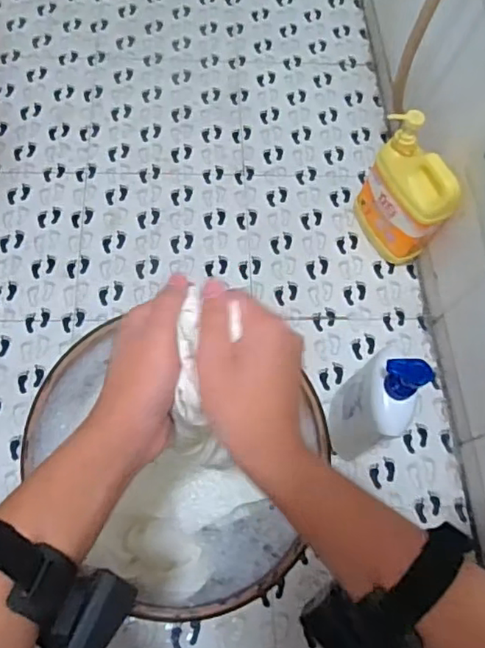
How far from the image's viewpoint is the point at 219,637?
0.784 meters

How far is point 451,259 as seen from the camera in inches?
36.06

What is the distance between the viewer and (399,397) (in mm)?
713

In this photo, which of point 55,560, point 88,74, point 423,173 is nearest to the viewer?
point 55,560

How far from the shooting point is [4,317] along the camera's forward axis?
92.2 cm

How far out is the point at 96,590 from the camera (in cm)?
34.3

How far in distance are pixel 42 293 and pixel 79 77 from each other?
0.502 meters

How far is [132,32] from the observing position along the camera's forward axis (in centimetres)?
119.7

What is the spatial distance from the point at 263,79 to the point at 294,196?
0.304 metres

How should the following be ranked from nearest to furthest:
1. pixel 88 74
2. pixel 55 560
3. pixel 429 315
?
pixel 55 560 < pixel 429 315 < pixel 88 74

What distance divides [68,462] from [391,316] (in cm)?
75.6

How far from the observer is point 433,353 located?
978 millimetres

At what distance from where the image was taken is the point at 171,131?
1.099 m

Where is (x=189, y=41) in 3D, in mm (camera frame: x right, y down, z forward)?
(-116, -622, 1197)

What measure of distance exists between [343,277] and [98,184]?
0.487m

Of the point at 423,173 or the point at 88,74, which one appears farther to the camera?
the point at 88,74

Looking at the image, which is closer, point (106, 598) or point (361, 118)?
point (106, 598)

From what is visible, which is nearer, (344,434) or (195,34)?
(344,434)

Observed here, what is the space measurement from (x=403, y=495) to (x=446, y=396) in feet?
0.576

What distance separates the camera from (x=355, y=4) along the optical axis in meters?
1.280

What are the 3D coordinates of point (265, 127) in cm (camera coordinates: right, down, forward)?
(4.6, -40.3, 113.1)

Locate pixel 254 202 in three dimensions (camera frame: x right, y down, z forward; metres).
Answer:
(0.022, -0.231, 1.057)

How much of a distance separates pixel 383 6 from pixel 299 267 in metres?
0.628
